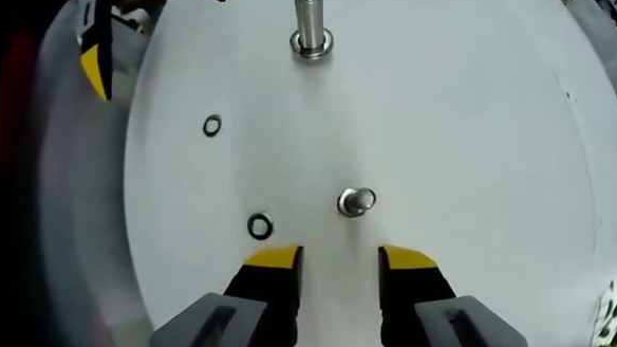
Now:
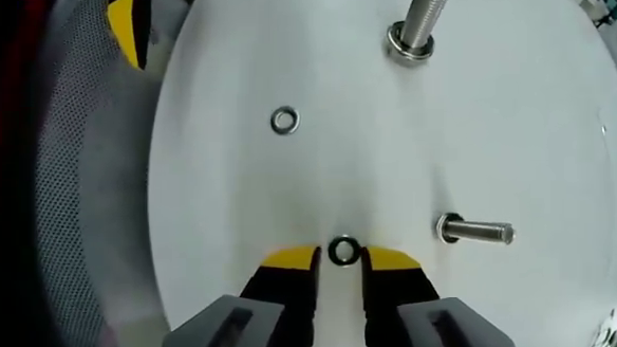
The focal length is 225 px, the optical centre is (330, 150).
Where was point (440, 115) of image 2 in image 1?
[343, 103]
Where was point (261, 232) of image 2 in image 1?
[200, 216]
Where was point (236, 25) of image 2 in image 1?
[181, 53]
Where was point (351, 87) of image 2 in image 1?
[263, 91]
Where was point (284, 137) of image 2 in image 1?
[213, 139]
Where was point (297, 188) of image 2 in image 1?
[222, 178]
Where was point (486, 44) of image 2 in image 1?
[404, 30]
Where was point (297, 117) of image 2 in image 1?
[221, 123]
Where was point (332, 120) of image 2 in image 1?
[247, 121]
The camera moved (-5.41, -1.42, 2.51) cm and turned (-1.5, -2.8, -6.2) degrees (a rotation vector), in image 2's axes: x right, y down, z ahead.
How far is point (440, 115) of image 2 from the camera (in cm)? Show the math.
Match in image 1: (343, 103)
Lens distortion: too large to triangulate
Estimated depth ~ 14.2 cm
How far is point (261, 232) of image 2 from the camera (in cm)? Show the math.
Match in image 1: (200, 216)
Lens distortion: too large to triangulate
Estimated depth ~ 12.5 cm
